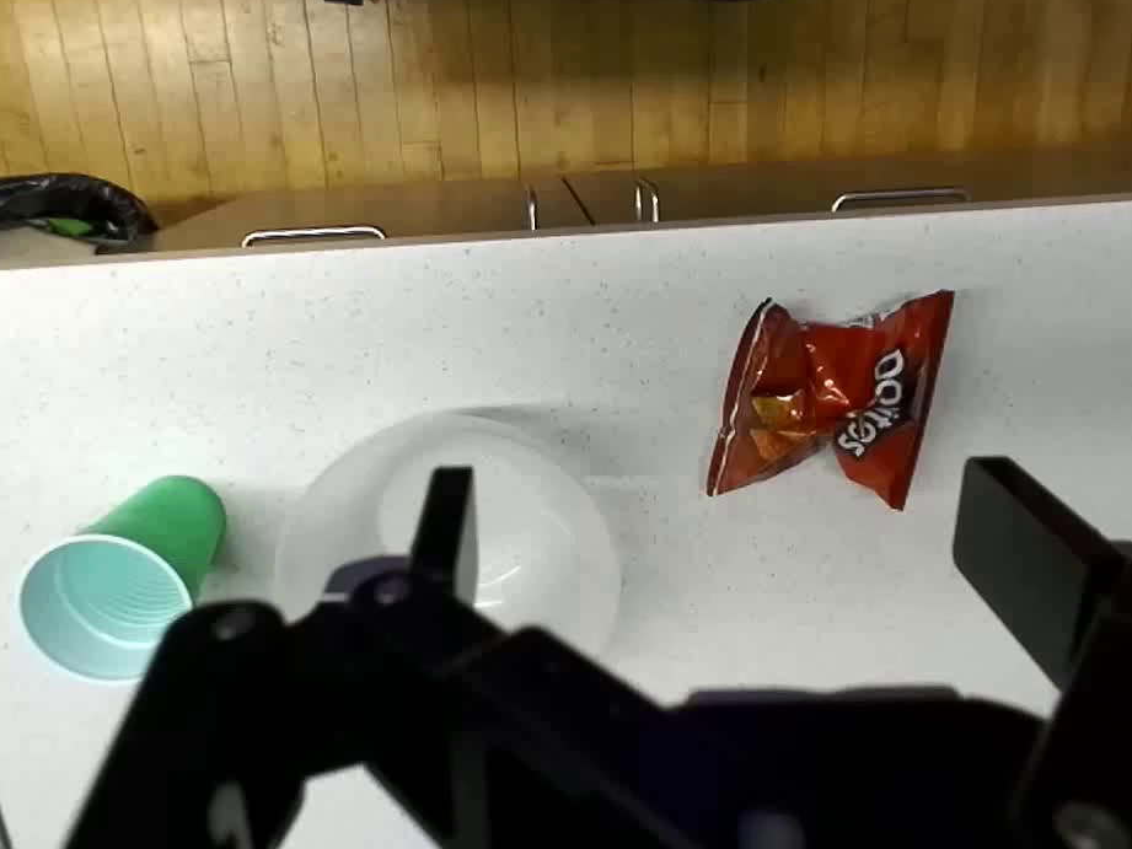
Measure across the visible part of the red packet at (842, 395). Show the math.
Actual span ≈ 11.3 cm
Edge pixels: (731, 372), (927, 413)
Span in pixels = sqrt((927 - 731)^2 + (413 - 372)^2) = 200 px
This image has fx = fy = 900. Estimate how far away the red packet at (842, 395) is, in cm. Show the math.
Distance = focal length * actual span / span in pixels = 900 * 11.3 / 200 = 50.9 cm
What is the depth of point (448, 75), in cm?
125.8
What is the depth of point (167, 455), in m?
0.58
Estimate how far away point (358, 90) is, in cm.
125.6
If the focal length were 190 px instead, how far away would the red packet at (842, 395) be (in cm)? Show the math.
Distance = focal length * actual span / span in pixels = 190 * 11.3 / 200 = 10.7 cm
